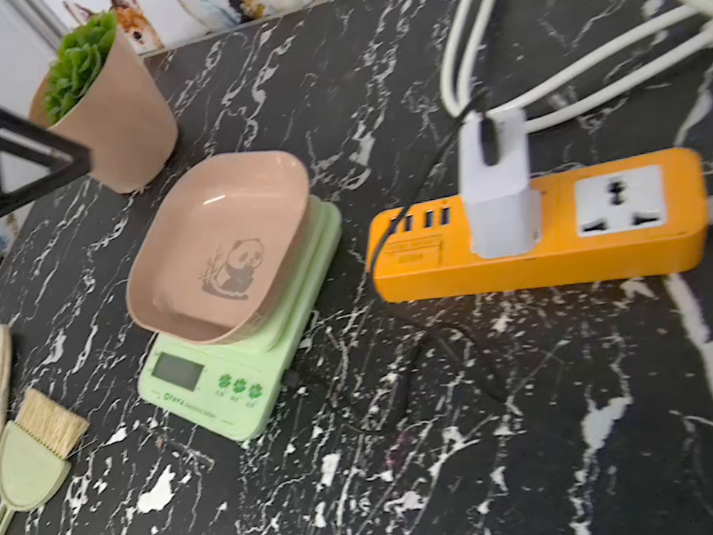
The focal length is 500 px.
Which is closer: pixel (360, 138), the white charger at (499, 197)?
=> the white charger at (499, 197)
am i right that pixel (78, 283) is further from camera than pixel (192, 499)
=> yes
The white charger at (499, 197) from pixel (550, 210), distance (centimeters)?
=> 5.7 centimeters
